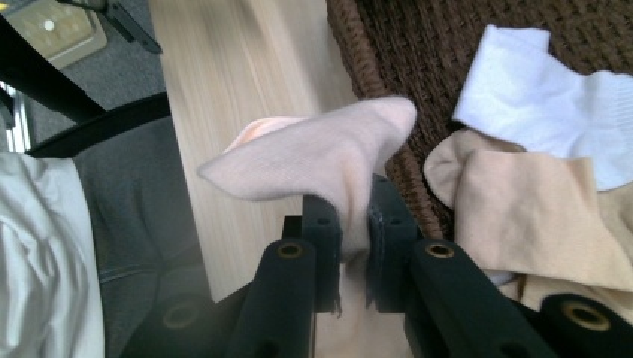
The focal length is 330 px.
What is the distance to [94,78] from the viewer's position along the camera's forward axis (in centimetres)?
117.6

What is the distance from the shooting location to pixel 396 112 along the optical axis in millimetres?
128

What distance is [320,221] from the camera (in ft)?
0.269

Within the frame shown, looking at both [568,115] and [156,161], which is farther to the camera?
[156,161]

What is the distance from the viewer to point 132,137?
1.302 ft

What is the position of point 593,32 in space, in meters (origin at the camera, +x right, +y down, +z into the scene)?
(0.209, -0.111, 0.243)

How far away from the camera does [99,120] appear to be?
51.0cm

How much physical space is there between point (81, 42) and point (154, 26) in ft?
3.605

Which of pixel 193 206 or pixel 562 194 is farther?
pixel 193 206

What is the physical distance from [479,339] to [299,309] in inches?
1.09

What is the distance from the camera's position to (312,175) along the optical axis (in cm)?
10.0

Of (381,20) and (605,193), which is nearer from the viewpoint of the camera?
(605,193)

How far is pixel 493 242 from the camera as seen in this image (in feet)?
0.651

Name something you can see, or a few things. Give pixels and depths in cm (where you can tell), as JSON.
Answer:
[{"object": "beige sock", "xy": [538, 217], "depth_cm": 19.5}, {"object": "pale pink sock", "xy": [314, 160]}, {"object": "white sock", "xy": [545, 90], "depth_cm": 23.3}]

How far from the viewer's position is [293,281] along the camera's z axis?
0.199ft

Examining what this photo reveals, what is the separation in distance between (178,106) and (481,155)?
25.5cm

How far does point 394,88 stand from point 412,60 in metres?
0.028

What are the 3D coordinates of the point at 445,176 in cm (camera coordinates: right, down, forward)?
(9.2, -0.1, 23.1)
